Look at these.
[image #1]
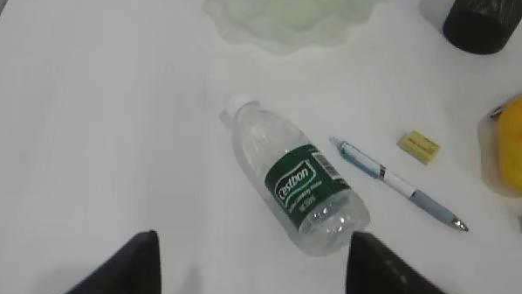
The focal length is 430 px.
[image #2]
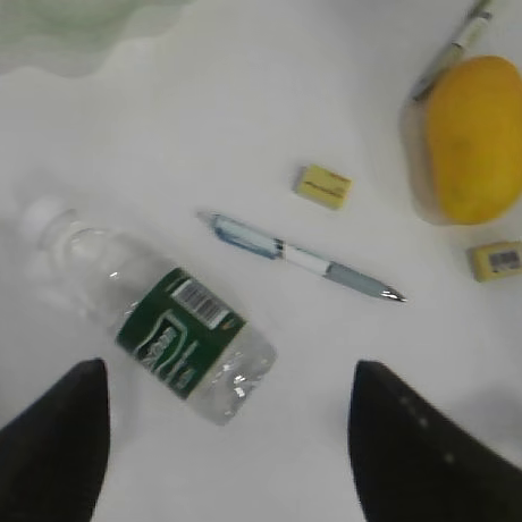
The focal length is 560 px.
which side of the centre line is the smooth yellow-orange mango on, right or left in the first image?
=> Right
